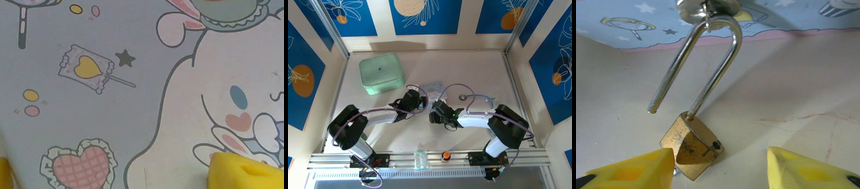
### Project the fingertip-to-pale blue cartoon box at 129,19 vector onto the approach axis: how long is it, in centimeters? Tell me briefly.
Something like 2.9 cm.

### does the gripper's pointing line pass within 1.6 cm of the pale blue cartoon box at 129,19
No

